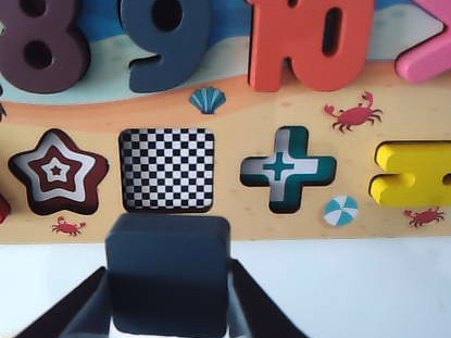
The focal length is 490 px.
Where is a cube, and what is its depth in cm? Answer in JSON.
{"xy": [167, 274], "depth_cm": 12.9}
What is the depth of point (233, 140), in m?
0.18
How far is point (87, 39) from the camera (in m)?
0.16
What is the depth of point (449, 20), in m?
0.16
